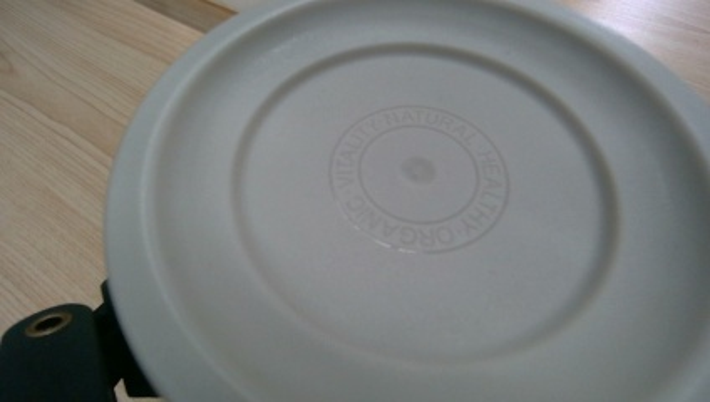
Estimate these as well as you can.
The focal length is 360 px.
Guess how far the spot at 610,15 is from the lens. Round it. I'd say 25 centimeters.
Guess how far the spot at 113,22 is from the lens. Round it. I'd say 24 centimeters.
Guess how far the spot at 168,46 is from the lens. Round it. I'd say 23 centimeters.
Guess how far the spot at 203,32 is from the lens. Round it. I'd say 24 centimeters.
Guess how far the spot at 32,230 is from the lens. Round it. I'd say 16 centimeters.
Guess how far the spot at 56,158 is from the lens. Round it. I'd say 18 centimeters.
